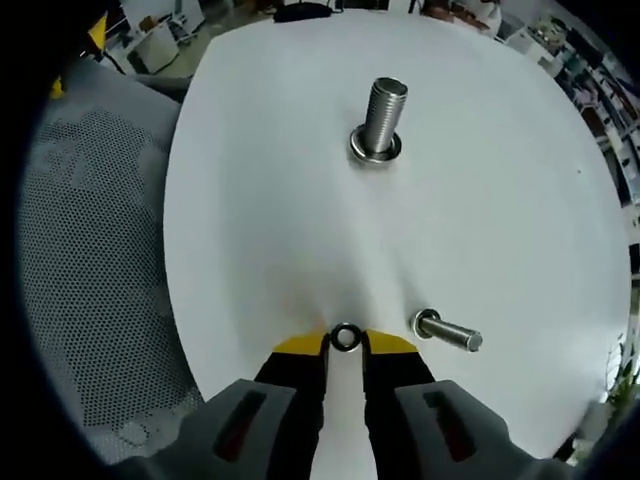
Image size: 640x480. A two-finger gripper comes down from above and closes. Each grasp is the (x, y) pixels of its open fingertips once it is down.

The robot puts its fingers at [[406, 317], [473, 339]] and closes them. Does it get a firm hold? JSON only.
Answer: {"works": true}

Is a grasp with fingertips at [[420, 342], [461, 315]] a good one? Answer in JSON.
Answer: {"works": true}

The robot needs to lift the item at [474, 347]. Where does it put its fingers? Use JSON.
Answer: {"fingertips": [[431, 358], [454, 303]]}

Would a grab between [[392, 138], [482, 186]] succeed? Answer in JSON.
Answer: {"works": false, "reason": "finger_hits_object"}

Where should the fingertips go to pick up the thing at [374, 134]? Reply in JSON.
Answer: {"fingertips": [[347, 114], [413, 134]]}

